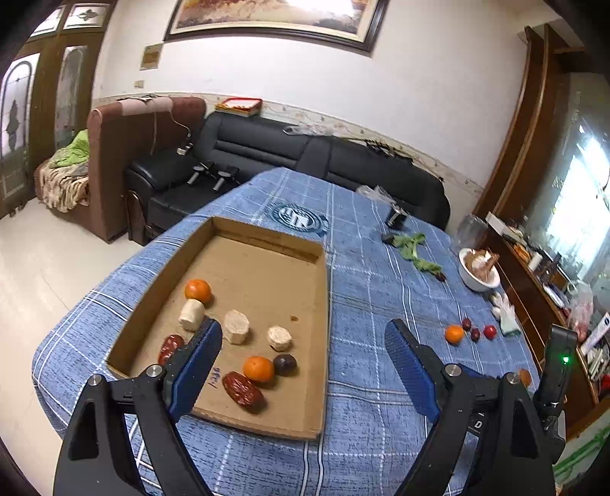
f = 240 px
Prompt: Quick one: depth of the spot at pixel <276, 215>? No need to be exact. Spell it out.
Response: five hundred nineteen millimetres

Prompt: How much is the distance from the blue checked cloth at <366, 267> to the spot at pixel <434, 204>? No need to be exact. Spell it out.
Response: one thousand one hundred ninety-six millimetres

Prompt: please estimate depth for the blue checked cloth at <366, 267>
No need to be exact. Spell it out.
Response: four hundred fifty-five millimetres

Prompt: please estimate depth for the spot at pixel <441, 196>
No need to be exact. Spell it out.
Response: one thousand three hundred thirty-two millimetres

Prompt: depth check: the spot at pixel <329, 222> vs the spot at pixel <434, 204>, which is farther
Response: the spot at pixel <434, 204>

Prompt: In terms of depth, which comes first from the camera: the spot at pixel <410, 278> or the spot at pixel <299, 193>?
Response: the spot at pixel <410, 278>

